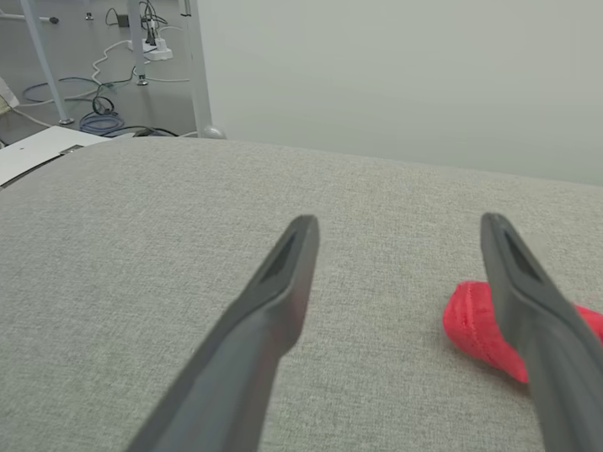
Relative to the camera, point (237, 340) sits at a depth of 7 centimetres.
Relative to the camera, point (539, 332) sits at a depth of 7 centimetres.
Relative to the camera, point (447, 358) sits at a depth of 22 centimetres.
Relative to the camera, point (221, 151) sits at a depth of 44 centimetres.
